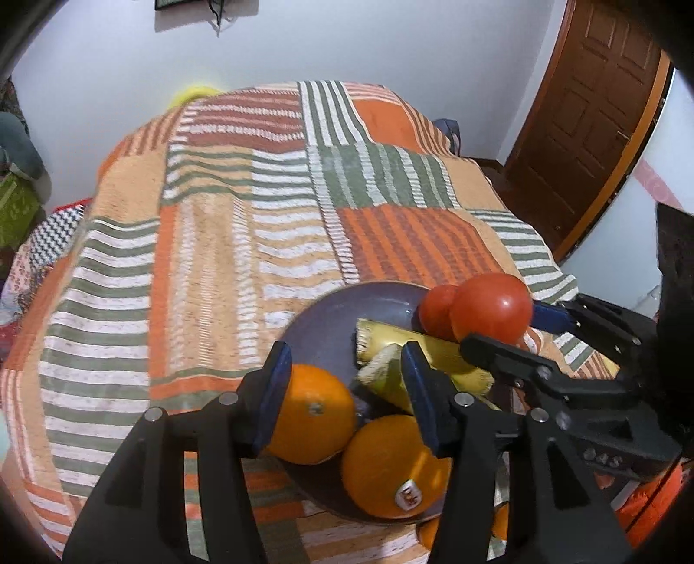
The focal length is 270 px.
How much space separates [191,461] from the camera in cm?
12.9

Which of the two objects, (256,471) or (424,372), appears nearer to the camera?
(424,372)

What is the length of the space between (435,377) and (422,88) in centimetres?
152.4

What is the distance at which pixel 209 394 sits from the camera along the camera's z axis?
0.506 feet

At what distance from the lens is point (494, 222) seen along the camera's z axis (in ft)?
1.123

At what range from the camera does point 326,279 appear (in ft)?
0.772

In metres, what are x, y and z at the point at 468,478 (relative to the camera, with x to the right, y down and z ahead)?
(0.028, 0.047, 0.045)

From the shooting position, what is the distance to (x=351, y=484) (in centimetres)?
11.2

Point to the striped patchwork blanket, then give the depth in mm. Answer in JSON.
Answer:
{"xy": [217, 242], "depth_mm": 229}

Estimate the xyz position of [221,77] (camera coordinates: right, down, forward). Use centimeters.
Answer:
(-51.2, -81.6, 75.5)

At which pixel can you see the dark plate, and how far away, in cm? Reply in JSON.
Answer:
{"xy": [329, 312], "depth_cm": 20.8}

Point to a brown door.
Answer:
[598,108]

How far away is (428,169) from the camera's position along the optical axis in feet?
1.215

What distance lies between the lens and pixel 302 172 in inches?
12.94

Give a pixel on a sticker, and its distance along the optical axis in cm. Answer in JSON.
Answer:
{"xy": [408, 495], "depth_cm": 9.9}

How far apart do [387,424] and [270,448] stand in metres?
0.067

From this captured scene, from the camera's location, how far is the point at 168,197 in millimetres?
244

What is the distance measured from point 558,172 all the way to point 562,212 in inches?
11.30

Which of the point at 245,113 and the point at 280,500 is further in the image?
the point at 245,113

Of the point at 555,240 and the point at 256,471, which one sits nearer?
the point at 256,471

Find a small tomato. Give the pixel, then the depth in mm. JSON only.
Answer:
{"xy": [435, 308], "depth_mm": 190}

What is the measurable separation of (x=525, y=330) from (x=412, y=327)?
10.3 centimetres
